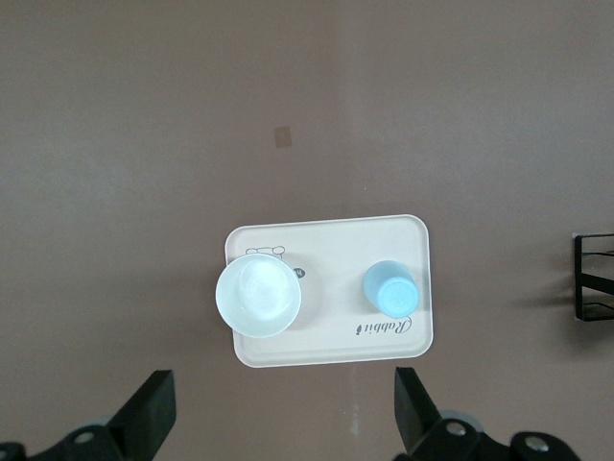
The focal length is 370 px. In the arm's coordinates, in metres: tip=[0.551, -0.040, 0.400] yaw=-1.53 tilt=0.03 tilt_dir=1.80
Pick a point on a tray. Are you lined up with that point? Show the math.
Tray: pixel (338, 327)
Where the gripper would land: (312, 250)
Offset right in the picture: about 0.038 m
Offset up in the picture: about -0.119 m
Picture right, in the arm's axes = (cos(yaw), sin(yaw)) = (cos(-1.53), sin(-1.53)) = (0.041, -0.999)
Picture up, in the arm's axes = (-sin(yaw), cos(yaw)) = (0.999, 0.041)
Move = offset right * picture right + offset up * picture up = 0.038 * (0.041, -0.999) + (-0.119) * (0.999, 0.041) = (-0.117, -0.043) m
New position = tip + move = (0.551, -0.040) + (-0.117, -0.043) = (0.434, -0.083) m
Length of the move = sqrt((-0.117)^2 + (-0.043)^2) = 0.125 m
Lined up (within 0.02 m)? 0.125 >= 0.02, so no
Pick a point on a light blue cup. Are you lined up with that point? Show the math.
Light blue cup: pixel (389, 285)
Where the gripper would land: (312, 250)
Offset right in the picture: about 0.101 m
Offset up in the picture: about -0.034 m
Picture right, in the arm's axes = (cos(yaw), sin(yaw)) = (cos(-1.53), sin(-1.53)) = (0.041, -0.999)
Picture up, in the arm's axes = (-sin(yaw), cos(yaw)) = (0.999, 0.041)
Move = offset right * picture right + offset up * picture up = 0.101 * (0.041, -0.999) + (-0.034) * (0.999, 0.041) = (-0.030, -0.102) m
New position = tip + move = (0.551, -0.040) + (-0.030, -0.102) = (0.521, -0.142) m
Length of the move = sqrt((-0.030)^2 + (-0.102)^2) = 0.106 m
Lined up (within 0.02 m)? 0.106 >= 0.02, so no
